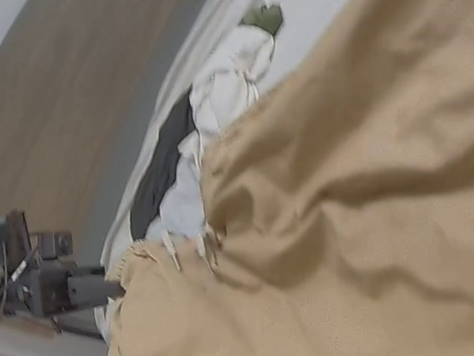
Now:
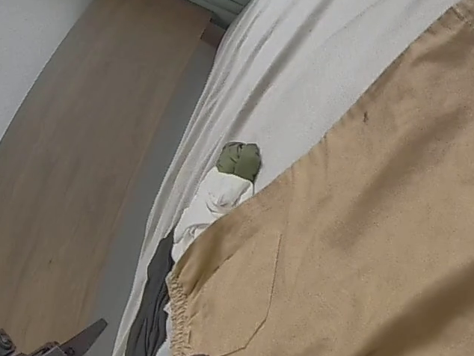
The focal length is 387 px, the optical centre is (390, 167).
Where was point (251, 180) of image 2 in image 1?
[273, 34]
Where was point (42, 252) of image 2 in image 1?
[54, 119]
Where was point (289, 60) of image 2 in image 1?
out of view
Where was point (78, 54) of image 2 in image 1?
out of view
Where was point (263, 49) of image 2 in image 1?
out of view
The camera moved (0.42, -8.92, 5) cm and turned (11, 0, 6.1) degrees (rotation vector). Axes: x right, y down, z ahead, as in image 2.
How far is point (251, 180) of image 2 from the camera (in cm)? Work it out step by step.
Match in image 1: (273, 34)
Lens distortion: too large to triangulate
Depth ≈ 53.0 cm
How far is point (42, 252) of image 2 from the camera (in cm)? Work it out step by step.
Match in image 1: (54, 119)
Lens distortion: too large to triangulate
Depth ≈ 75.1 cm
